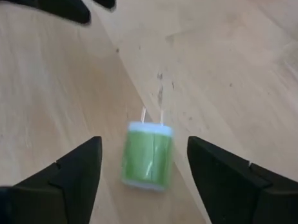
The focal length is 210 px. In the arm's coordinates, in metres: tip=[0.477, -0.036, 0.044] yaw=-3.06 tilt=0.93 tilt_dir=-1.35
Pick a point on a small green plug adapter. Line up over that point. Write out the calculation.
Small green plug adapter: at (147, 155)
Going straight down, the gripper lands at: (145, 148)
Offset right in the image ≈ 0.001 m
Offset up in the image ≈ -0.003 m
Image right, in the arm's axes = (cos(yaw), sin(yaw)) = (cos(-3.06), sin(-3.06)) = (-0.997, -0.082)
Image up, in the arm's axes = (-sin(yaw), cos(yaw)) = (0.082, -0.997)
Move = offset right × image right + offset up × image up = 0.001 × (-0.997, -0.082) + (-0.003) × (0.082, -0.997) = (-0.001, 0.003) m
Goal = tip + move = (0.477, -0.036) + (-0.001, 0.003) = (0.476, -0.033) m
Distance to move = √((-0.001)² + 0.003²) = 0.003 m
Lined up to begin with (within 0.02 m)? 0.003 < 0.02, so yes
